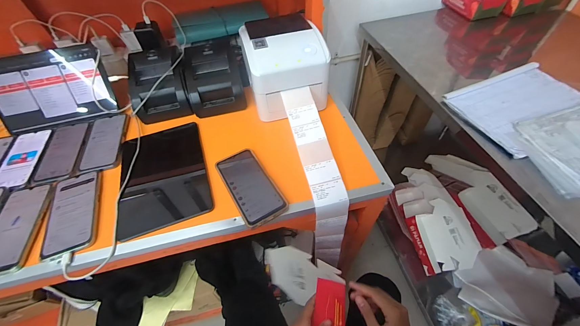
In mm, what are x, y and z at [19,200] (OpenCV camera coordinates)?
(-518, 72, 479)

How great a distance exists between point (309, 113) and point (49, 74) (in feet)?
2.001

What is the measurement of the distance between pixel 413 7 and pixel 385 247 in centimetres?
108.6

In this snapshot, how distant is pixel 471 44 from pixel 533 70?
1.135ft

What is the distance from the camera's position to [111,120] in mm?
608

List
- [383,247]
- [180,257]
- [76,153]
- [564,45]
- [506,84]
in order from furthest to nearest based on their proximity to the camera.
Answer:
[383,247] → [564,45] → [180,257] → [506,84] → [76,153]

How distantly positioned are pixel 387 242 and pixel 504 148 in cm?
85.1

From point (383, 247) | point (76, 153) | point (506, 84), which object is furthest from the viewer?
point (383, 247)

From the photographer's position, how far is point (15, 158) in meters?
0.547

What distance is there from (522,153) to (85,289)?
111.5cm

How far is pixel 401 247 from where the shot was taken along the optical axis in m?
1.220

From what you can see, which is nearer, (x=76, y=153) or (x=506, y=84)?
(x=76, y=153)

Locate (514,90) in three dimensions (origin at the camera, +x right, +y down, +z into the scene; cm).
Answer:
(55.1, -17.8, 61.3)

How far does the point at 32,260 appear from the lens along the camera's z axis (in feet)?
1.346

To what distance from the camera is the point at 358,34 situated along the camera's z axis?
0.938 m

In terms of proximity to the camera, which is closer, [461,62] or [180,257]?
[180,257]

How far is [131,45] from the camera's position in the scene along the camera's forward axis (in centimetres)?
71.9

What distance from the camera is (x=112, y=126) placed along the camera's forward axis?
597 millimetres

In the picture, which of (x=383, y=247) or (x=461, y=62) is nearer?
(x=461, y=62)

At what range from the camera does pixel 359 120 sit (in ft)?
4.009

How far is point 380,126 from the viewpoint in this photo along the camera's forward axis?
128.6 cm

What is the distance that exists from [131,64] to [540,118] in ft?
3.054

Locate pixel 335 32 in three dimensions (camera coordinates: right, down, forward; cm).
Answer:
(17.7, -50.9, 97.3)
